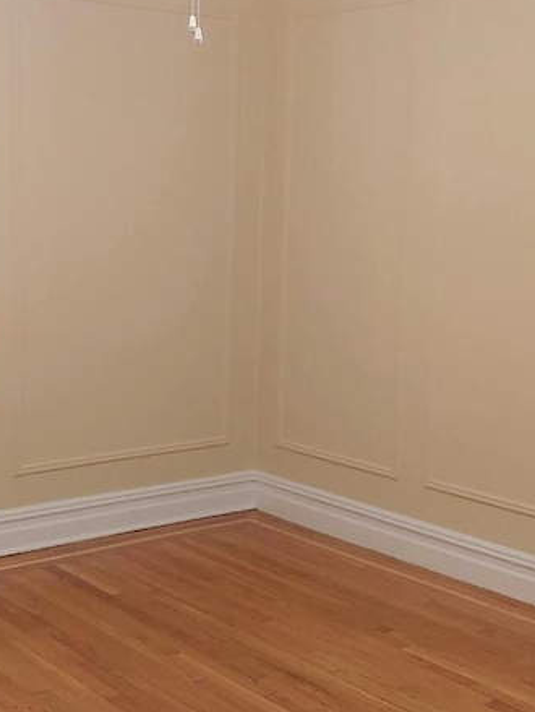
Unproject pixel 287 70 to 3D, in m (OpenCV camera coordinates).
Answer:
(0.09, -1.31, 5.33)

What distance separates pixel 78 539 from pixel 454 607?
65.4 inches

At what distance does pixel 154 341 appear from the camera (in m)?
5.26

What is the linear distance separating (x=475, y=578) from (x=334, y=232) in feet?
5.27

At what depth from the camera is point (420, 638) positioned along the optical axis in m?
4.09

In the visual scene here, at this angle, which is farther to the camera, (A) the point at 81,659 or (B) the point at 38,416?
(B) the point at 38,416

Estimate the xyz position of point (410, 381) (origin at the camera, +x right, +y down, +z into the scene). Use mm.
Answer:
(596, 107, 4891)

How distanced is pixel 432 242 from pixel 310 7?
1272 millimetres

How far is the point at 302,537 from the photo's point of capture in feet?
17.2

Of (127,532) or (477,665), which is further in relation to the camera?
(127,532)

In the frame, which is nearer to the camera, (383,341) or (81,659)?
(81,659)

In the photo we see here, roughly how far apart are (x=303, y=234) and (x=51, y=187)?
120cm

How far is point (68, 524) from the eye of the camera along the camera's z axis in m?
5.03

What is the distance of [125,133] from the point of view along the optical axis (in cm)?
501

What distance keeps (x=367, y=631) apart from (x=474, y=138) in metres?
1.91

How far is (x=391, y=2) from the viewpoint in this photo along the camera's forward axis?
483 cm

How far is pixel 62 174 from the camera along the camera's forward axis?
15.9 ft

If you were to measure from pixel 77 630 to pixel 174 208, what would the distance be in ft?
6.63

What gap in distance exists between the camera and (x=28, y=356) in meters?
4.85

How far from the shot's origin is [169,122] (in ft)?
16.9

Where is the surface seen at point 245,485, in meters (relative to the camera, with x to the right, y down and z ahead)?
(-0.11, 0.63, 5.65)
